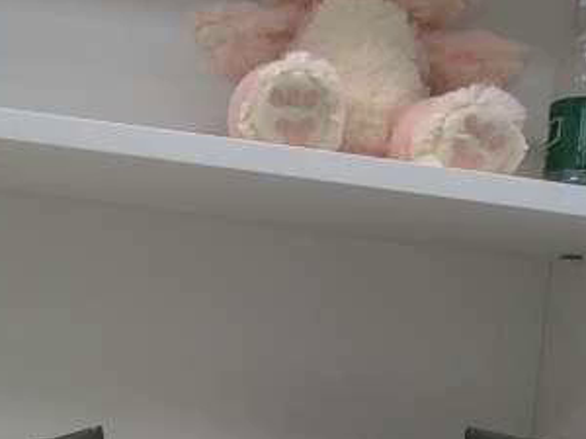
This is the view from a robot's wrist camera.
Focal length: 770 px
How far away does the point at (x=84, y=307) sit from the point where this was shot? 65.5 cm, roughly.
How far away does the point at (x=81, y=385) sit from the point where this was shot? 64.7 cm, roughly.
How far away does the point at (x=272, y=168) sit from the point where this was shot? 44.2 cm, roughly.
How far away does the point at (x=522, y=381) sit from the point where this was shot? 68.3 cm, roughly.
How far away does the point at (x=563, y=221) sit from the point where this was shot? 48.5 cm, roughly.
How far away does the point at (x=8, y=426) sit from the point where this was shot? 63.8 cm, roughly.
